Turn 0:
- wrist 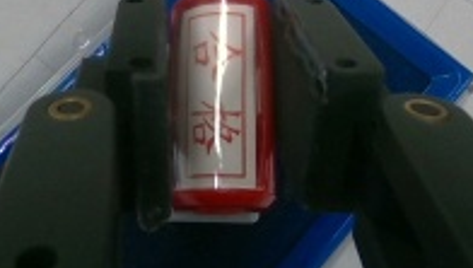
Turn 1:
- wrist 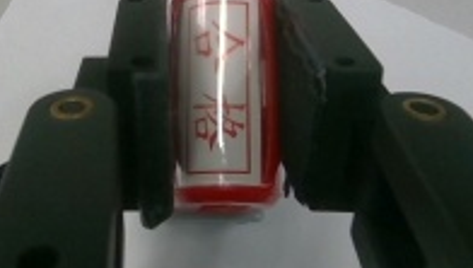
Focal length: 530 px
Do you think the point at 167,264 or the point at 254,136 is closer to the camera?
point at 254,136
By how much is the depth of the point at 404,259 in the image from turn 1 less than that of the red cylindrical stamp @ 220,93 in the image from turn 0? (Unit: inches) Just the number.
0.9
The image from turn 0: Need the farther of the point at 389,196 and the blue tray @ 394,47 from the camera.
blue tray @ 394,47
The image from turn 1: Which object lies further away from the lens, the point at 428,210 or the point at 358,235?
point at 358,235
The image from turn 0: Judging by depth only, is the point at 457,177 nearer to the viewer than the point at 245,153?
yep
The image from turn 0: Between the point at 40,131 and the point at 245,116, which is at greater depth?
point at 245,116
